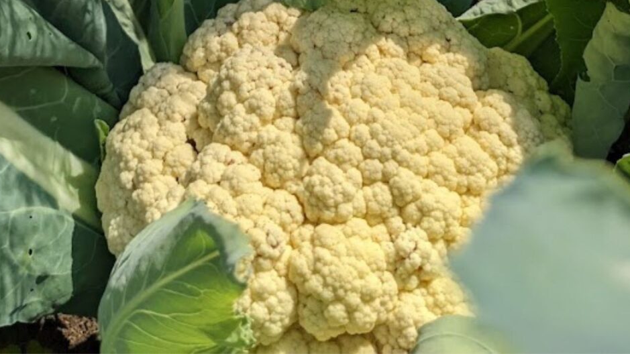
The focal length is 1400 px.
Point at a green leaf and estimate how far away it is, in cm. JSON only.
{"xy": [178, 288], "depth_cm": 53.6}
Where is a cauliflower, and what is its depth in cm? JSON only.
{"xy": [331, 156], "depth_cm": 60.4}
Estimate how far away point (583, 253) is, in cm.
32.1
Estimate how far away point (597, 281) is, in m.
0.32
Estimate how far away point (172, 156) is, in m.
0.63
